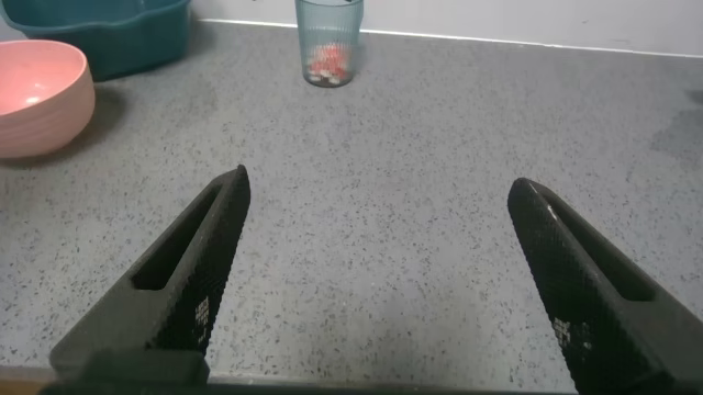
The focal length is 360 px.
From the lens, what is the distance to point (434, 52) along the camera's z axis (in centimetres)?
57.5

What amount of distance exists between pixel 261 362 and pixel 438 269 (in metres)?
0.155

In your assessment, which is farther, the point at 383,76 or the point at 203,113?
the point at 383,76

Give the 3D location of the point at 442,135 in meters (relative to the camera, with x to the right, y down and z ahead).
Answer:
(0.111, -0.079, 0.425)

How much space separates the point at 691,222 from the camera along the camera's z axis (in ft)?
1.155

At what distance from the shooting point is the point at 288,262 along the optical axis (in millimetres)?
295

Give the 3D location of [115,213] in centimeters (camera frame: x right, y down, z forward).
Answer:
(-21.1, 1.1, 32.0)

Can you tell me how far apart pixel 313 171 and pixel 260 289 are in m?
0.140

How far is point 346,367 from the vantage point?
0.243 meters

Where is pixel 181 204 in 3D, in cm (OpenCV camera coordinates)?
(-15.6, 0.3, 33.1)

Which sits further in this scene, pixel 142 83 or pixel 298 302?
pixel 142 83

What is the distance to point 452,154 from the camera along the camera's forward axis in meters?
0.403

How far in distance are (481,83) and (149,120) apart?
44.3cm

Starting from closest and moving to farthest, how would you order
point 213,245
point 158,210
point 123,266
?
point 213,245, point 123,266, point 158,210

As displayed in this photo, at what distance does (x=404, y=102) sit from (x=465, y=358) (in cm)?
32.5

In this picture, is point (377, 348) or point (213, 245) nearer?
point (213, 245)

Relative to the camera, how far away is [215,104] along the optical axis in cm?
44.4

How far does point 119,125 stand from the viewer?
40.4 cm

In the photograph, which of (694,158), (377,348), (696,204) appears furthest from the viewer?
(694,158)

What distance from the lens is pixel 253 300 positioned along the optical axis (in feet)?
0.892

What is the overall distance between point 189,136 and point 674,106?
65.3cm

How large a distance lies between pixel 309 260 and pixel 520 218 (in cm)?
20.8

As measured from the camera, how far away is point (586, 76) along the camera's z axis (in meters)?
0.550
